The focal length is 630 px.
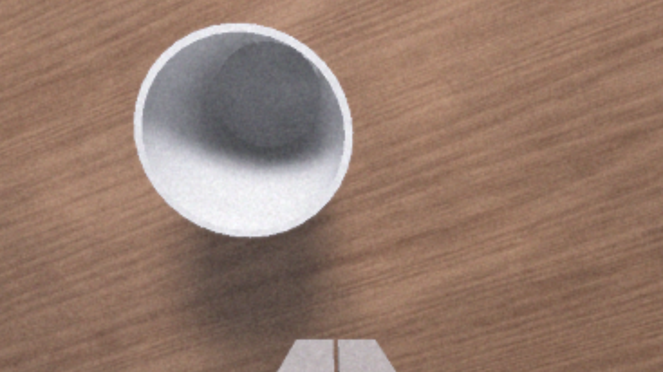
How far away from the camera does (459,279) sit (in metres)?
0.36

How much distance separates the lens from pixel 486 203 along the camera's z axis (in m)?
0.34

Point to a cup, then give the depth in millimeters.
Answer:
[242,130], 329 millimeters

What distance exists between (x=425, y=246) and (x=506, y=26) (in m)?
0.12

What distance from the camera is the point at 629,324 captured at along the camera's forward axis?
14.37 inches

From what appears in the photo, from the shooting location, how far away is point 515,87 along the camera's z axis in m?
0.32

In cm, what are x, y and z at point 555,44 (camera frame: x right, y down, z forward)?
(11.0, -7.0, 31.4)

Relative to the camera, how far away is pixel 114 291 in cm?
36.9

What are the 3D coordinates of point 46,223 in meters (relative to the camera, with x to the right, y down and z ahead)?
(-0.165, 0.021, 0.355)

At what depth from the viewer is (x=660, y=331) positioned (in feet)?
1.20

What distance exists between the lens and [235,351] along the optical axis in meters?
0.38

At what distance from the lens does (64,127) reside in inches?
13.22
